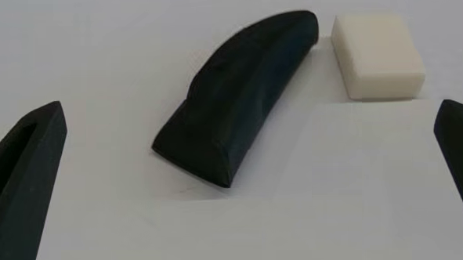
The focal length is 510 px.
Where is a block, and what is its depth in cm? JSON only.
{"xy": [380, 61], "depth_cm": 40.8}
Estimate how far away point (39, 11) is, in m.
0.500
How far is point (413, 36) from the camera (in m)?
0.475
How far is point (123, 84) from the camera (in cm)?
43.1
